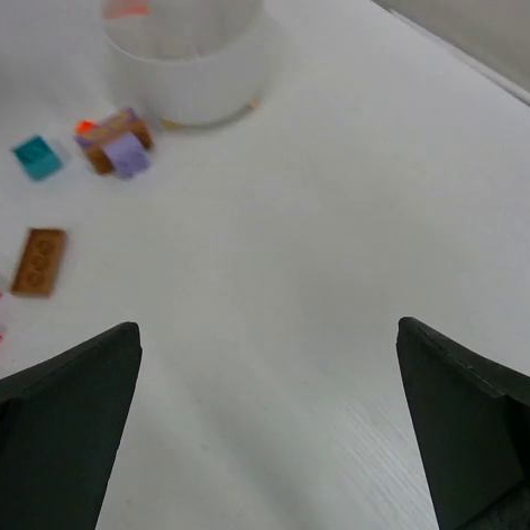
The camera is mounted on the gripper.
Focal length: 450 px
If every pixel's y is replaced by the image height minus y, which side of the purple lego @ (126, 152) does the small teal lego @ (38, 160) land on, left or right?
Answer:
left
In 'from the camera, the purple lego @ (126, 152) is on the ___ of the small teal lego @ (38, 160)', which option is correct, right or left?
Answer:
right
